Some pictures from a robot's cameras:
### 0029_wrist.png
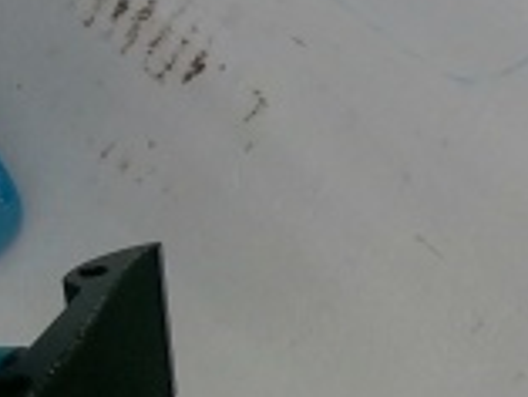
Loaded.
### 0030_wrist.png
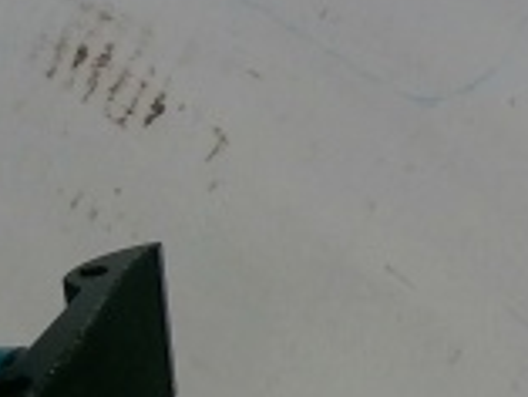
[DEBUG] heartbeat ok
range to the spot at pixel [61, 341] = 8 cm.
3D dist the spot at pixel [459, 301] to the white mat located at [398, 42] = 11 cm.
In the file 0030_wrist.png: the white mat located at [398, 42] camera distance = 31 cm.
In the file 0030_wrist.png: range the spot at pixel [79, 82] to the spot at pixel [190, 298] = 11 cm.
